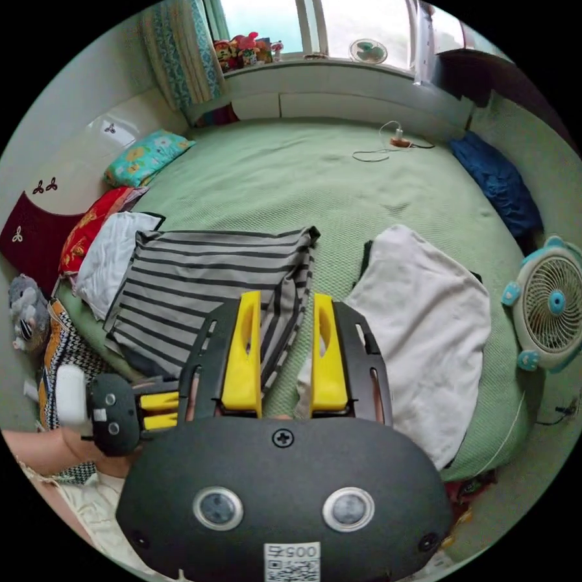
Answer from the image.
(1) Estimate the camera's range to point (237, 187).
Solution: 24.9 inches
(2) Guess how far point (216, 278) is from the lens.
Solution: 17.1 inches
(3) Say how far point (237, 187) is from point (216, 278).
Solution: 16.7 inches
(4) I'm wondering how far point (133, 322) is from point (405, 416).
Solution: 27.1 inches
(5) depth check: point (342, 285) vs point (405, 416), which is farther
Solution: Point (342, 285)
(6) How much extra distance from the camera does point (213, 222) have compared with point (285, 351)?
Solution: 8.5 inches
